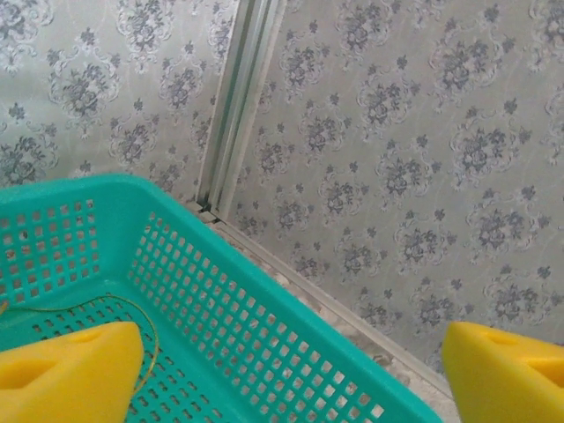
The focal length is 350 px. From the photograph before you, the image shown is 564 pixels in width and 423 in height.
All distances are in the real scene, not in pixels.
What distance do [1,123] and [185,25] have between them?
20.1cm

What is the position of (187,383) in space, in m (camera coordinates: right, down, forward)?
(-0.082, 0.143, 0.286)

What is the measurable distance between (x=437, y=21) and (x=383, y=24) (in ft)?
0.178

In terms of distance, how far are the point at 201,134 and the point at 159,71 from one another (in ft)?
0.388

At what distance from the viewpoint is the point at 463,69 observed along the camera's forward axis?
340 mm

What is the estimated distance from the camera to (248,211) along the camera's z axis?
21.58 inches

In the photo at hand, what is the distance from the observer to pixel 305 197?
1.588 ft

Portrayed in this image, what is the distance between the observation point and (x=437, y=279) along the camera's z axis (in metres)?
0.415

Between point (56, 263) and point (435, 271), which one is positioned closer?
point (56, 263)

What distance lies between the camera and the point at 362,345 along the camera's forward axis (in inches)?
15.25

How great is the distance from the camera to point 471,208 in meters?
0.372

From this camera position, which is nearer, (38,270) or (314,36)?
(38,270)

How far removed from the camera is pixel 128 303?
0.329 metres

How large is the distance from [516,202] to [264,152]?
1.029 feet

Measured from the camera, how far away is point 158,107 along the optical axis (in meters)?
0.399

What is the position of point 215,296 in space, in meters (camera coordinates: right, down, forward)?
(-0.059, 0.071, 0.290)

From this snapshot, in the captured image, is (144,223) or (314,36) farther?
(314,36)
